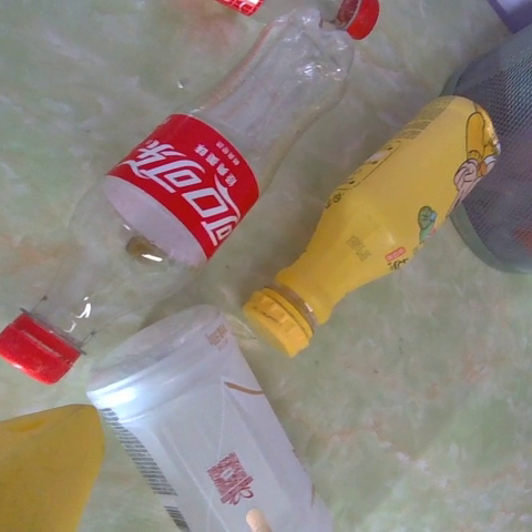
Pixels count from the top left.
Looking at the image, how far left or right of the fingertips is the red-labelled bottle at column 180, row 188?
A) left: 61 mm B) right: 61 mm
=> A
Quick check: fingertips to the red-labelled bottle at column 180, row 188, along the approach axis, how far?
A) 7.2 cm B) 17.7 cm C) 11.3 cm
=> C
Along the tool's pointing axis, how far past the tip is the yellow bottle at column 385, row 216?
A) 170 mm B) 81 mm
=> A
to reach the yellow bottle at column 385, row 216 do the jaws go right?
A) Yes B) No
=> A
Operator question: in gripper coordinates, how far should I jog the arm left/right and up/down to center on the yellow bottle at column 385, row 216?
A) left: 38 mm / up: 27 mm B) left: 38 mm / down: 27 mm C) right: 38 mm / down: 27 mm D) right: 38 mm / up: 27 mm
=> C
